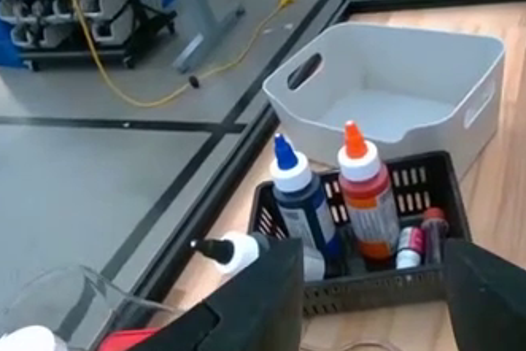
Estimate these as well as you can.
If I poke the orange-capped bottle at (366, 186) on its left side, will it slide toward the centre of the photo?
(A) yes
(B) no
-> B
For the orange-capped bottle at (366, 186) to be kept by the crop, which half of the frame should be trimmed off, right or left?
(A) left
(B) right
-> A
